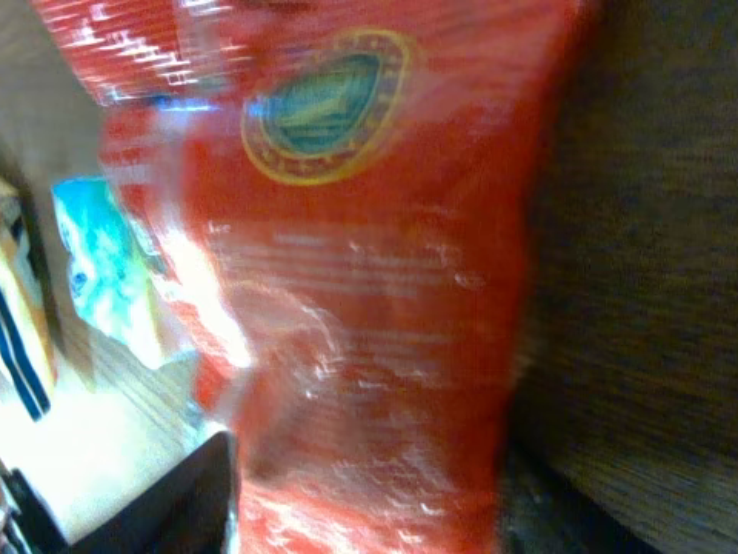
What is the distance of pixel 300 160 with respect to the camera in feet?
0.24

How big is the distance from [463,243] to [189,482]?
0.172 feet

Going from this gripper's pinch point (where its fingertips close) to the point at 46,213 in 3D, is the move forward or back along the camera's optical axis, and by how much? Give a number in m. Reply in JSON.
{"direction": "forward", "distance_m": 0.179}

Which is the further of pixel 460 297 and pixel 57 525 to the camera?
pixel 57 525

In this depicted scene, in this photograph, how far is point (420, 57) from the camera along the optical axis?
2.64 inches

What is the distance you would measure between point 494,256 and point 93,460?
36.6cm

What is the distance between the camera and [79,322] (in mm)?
280

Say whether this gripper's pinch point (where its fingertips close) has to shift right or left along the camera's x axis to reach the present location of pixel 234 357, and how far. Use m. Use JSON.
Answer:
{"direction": "left", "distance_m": 0.022}

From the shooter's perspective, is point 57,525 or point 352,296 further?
point 57,525

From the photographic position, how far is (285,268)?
7.4 cm

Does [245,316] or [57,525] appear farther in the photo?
[57,525]

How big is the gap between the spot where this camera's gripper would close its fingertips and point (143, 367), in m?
0.17

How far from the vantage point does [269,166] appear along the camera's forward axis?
75 millimetres

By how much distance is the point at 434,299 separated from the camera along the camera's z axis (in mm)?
70

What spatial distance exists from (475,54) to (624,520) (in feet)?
0.26

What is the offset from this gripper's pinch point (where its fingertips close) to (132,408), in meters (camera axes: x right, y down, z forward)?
(-0.120, 0.033, 0.159)

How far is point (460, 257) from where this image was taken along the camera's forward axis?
0.225ft

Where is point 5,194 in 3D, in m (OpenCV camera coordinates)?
(-0.207, -0.047, 0.278)

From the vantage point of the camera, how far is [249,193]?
0.08 m

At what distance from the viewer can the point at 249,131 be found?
0.254ft

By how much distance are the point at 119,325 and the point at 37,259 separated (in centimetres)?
20.5

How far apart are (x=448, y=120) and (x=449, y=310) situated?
2.6cm

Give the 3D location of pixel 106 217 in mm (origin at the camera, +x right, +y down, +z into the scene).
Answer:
(-77, -17, 144)

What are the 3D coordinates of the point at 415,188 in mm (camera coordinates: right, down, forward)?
(6, -12, 68)
